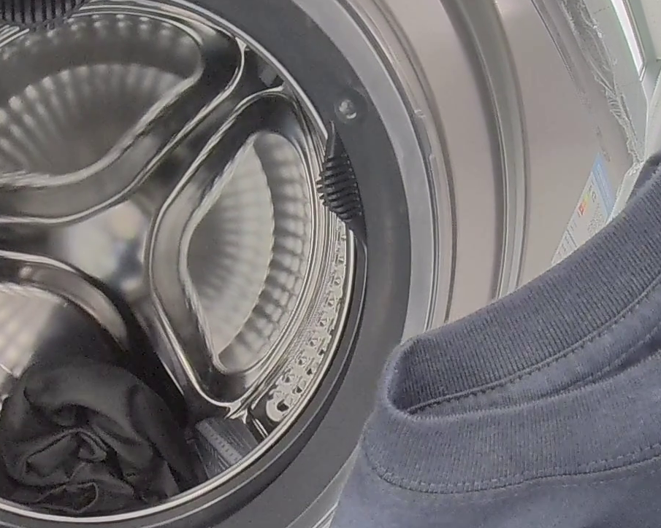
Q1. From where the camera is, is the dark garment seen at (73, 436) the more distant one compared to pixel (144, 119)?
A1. no

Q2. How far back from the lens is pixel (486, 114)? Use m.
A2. 0.193 m

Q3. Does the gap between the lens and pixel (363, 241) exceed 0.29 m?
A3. no

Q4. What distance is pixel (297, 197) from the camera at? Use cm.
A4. 47.3 cm

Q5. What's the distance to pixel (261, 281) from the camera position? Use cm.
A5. 48.5 cm

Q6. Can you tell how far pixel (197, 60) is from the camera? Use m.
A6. 0.394 m

